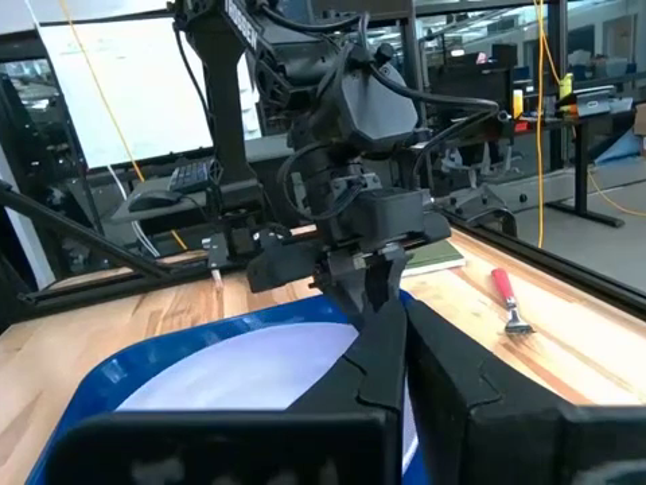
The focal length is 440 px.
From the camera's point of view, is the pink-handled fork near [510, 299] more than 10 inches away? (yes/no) Yes.
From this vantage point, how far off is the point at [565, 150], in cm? 351.4 centimeters.
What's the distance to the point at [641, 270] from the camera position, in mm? 2053 millimeters.
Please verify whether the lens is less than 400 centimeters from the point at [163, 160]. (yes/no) Yes.
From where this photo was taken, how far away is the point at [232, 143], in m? 0.657 meters.
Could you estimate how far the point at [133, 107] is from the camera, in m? 2.767 meters.
